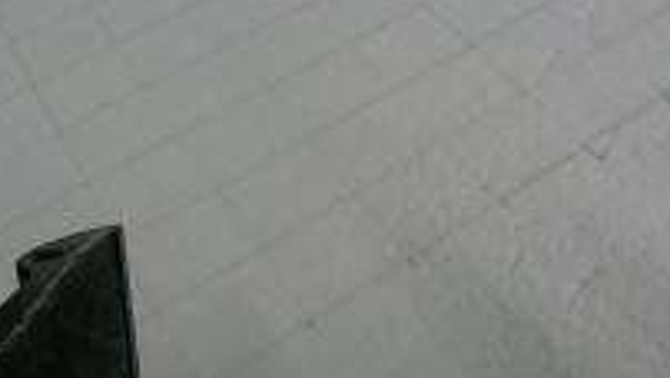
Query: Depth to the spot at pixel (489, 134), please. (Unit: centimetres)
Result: About 16.1 centimetres.
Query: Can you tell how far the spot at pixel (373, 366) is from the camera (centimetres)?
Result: That's 13.2 centimetres.
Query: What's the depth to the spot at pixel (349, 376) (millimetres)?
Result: Roughly 131 millimetres from the viewpoint.
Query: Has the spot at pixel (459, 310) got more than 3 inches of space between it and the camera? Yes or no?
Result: yes
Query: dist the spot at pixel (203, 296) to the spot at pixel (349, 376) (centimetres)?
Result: I'd say 3.5 centimetres.
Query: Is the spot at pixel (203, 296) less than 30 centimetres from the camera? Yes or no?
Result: yes
